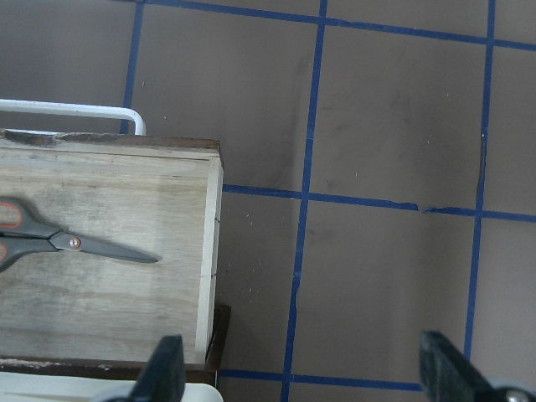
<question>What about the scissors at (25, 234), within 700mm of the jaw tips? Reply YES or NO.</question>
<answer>YES</answer>
